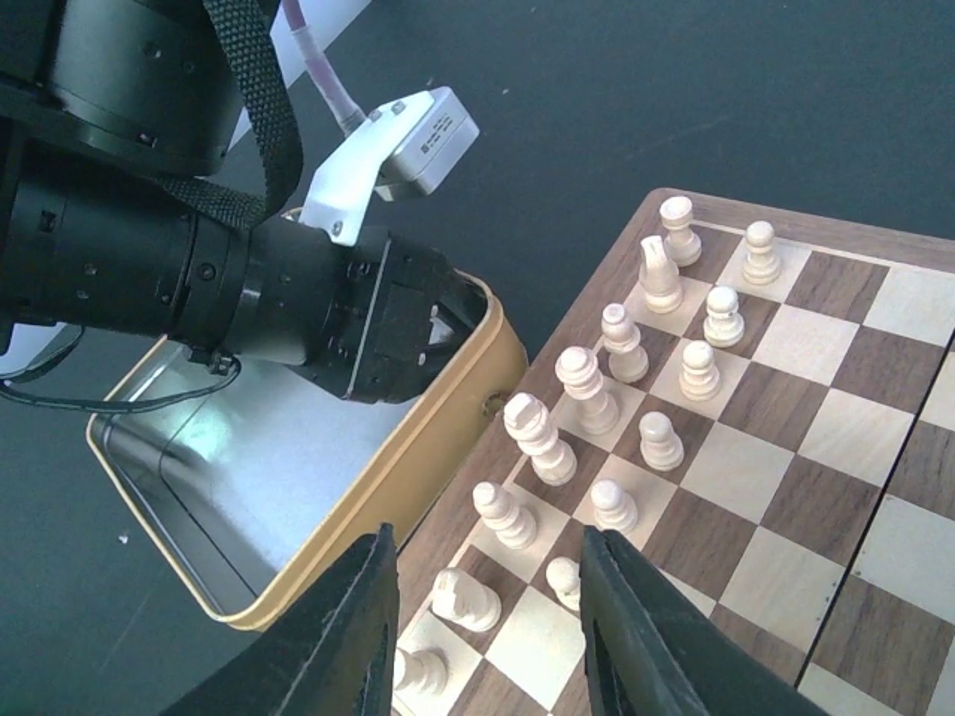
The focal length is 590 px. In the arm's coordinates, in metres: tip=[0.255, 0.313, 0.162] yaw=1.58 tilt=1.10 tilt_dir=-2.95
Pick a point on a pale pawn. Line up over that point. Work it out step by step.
Pale pawn: at (621, 334)
Going straight down, the gripper lands at: (628, 678)
Error right in the picture ≈ 0.021 m
Error up in the picture ≈ 0.111 m
Picture right, in the arm's axes = (cos(yaw), sin(yaw)) = (cos(1.58), sin(1.58)) = (-0.009, 1.000)
Picture up, in the arm's axes = (-sin(yaw), cos(yaw)) = (-1.000, -0.009)
Move = error right × picture right + error up × picture up = 0.021 × (-0.009, 1.000) + 0.111 × (-1.000, -0.009) = (-0.111, 0.020) m
Goal = tip + move = (0.255, 0.313) + (-0.111, 0.020) = (0.144, 0.333) m
Length of the move = √((-0.111)² + 0.020²) = 0.113 m
Lined up before the move (within 0.02 m)? 0.113 ≥ 0.02, so no
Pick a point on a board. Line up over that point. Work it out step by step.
Board: at (757, 525)
Going straight down, the gripper lands at: (628, 678)
Error right in the picture ≈ 0.053 m
Error up in the picture ≈ 0.044 m
Picture right, in the arm's axes = (cos(yaw), sin(yaw)) = (cos(1.58), sin(1.58)) = (-0.009, 1.000)
Picture up, in the arm's axes = (-sin(yaw), cos(yaw)) = (-1.000, -0.009)
Move = error right × picture right + error up × picture up = 0.053 × (-0.009, 1.000) + 0.044 × (-1.000, -0.009) = (-0.044, 0.053) m
Goal = tip + move = (0.255, 0.313) + (-0.044, 0.053) = (0.211, 0.366) m
Length of the move = √((-0.044)² + 0.053²) = 0.069 m
Lined up before the move (within 0.02 m)? 0.069 ≥ 0.02, so no
